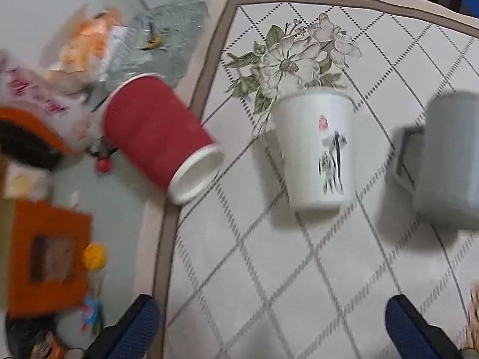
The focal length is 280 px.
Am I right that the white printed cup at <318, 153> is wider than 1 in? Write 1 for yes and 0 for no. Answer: 1
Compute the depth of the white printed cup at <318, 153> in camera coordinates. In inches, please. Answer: 7.9 in.
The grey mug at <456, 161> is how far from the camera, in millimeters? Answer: 169 mm.
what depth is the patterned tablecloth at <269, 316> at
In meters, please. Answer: 0.246 m.
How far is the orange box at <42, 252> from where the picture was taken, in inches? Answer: 8.4 in.
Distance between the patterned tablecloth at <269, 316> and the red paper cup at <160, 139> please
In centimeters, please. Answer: 18.5 cm.
